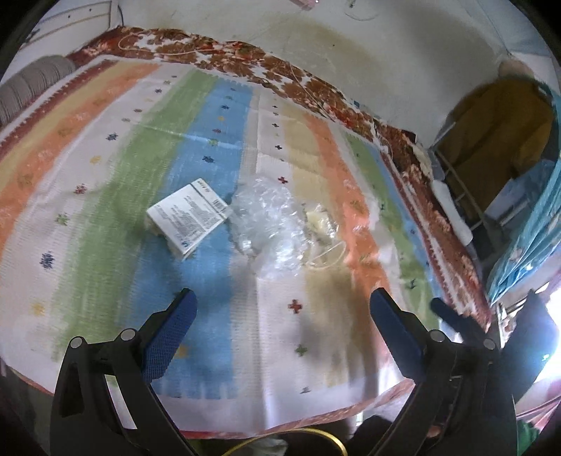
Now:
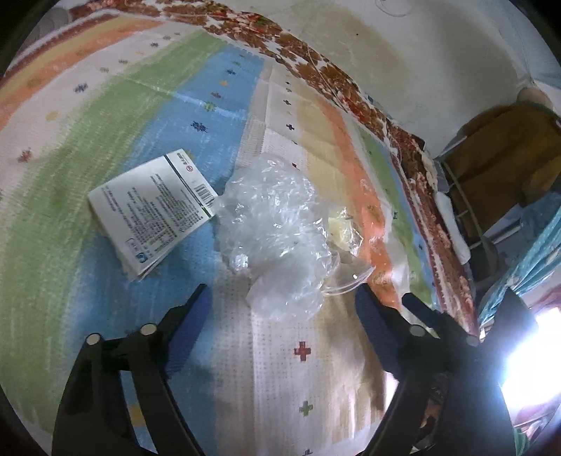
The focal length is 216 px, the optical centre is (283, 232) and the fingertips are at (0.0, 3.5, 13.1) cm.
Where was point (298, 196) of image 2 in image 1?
[280, 199]
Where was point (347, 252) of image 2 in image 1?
[327, 236]
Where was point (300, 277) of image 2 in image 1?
[283, 249]
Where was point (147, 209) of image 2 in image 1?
[185, 217]
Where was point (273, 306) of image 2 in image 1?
[268, 270]
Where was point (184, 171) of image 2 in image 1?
[204, 192]
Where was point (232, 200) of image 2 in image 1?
[237, 206]
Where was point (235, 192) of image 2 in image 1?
[238, 201]
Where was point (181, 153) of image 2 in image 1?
[200, 180]
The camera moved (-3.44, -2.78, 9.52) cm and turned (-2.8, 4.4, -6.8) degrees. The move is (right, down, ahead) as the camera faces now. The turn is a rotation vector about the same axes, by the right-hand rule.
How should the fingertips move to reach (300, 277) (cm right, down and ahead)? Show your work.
Match in image 1: (283, 249)
Lens distortion: small
With the camera's turn undone = (283, 249) rotated by (2.8, -4.4, 6.8) degrees = (265, 237)
Disparity in y = 237 - 277 = -40 px
Pixels from centre = 237 - 232 = 5 px
Depth = (focal length * move down - pixels from centre * move ahead) / disparity = (216 * (-2.78) - 5 * 9.52) / (-40) = (-600.48 - 47.6) / (-40) = -648.08 / (-40) = 16.2 cm
Right of the camera = (x - centre x) * depth / focal length = (300 - 283) * 16.2 / 216 = 1.3 cm
Down from the camera = (y - centre y) * depth / focal length = (277 - 232) * 16.2 / 216 = 3.4 cm
Offset = (right, down, depth) - fingertips = (1.3, 3.4, 16.2) - (0.0, 3.5, 13.1) = (1.3, -0.1, 3.1) cm
If I closed now, would that point be between the fingertips? no
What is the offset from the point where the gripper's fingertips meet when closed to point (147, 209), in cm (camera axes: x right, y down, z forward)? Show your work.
Match in image 1: (185, 217)
Lens distortion: too large to triangulate
Depth by eye: about 13.0 cm
Right of the camera: about -9.6 cm
Down from the camera: about -1.6 cm
Offset = (right, down, depth) - fingertips = (-9.6, -1.6, 13.0) - (0.0, 3.5, 13.1) = (-9.6, -5.1, -0.1) cm
If I closed now, would that point be between the fingertips? no
